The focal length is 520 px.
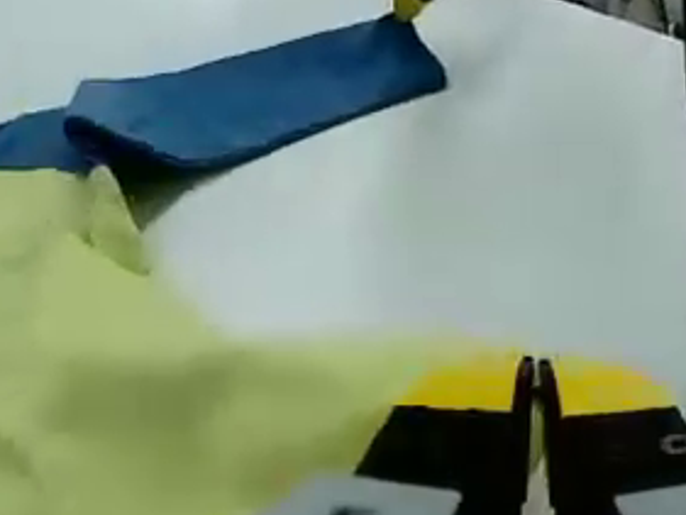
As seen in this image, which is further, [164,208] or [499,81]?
[499,81]

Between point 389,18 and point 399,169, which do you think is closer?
point 399,169

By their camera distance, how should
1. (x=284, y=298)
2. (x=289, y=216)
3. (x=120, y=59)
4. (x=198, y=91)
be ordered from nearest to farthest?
(x=284, y=298) → (x=289, y=216) → (x=198, y=91) → (x=120, y=59)

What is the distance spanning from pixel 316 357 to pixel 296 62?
0.725 feet

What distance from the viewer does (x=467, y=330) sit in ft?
0.702

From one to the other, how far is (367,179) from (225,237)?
0.084 m

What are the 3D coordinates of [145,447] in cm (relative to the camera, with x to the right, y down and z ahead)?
(-7.9, 7.2, 17.4)

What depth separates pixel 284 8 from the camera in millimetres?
425

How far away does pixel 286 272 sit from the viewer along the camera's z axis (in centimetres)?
23.7

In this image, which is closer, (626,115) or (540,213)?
(540,213)

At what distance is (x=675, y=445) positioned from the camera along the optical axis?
7.0 cm

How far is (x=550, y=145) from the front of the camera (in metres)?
0.297

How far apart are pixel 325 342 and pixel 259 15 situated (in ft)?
1.047

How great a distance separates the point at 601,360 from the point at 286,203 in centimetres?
16.8

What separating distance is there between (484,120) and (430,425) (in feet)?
0.859

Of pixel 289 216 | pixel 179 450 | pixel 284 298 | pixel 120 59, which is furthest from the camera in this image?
pixel 120 59

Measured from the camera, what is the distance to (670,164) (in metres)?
0.282

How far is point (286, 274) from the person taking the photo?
0.775 ft

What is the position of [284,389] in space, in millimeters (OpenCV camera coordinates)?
(-24, 49, 190)

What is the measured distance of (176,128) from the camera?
291mm

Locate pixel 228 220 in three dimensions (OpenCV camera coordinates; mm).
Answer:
(-59, -16, 258)

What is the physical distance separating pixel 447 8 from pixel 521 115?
0.183 meters

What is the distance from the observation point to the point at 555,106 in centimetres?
32.5
